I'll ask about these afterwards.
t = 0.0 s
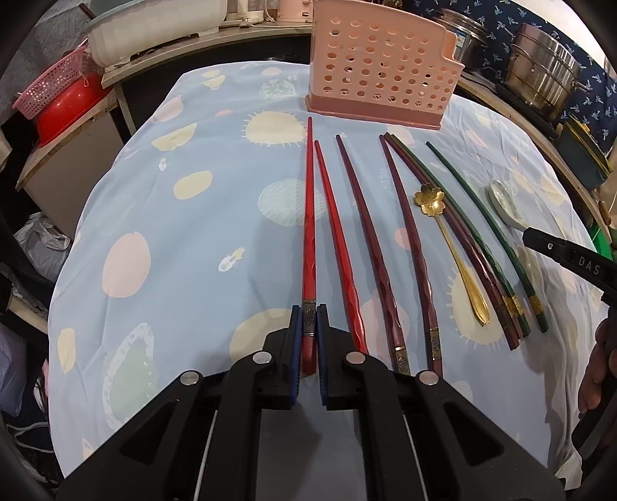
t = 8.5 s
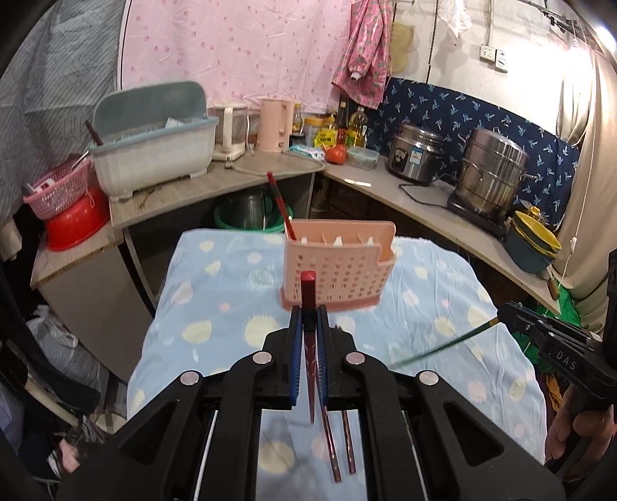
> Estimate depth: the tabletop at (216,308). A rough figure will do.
~37 centimetres.
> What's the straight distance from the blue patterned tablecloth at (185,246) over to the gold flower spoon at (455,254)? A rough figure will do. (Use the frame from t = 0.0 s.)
~19 centimetres.
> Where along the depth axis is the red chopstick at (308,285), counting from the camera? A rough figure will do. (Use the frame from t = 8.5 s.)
~11 centimetres.
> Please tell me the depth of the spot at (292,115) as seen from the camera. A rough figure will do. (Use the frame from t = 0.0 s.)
~23 centimetres.
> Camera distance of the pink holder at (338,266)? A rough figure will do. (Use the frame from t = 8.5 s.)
~35 centimetres.
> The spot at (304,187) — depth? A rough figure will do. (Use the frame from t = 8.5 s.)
~100 centimetres.
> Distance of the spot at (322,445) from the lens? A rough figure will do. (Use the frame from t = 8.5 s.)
~23 centimetres.
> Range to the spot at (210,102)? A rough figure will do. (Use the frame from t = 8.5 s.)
~75 centimetres.
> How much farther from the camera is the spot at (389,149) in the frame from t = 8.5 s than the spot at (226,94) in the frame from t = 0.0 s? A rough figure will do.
107 centimetres.
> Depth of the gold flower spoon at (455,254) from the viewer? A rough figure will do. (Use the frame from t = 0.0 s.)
~16 centimetres.
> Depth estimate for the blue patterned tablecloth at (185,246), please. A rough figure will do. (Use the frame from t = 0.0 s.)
~14 centimetres.
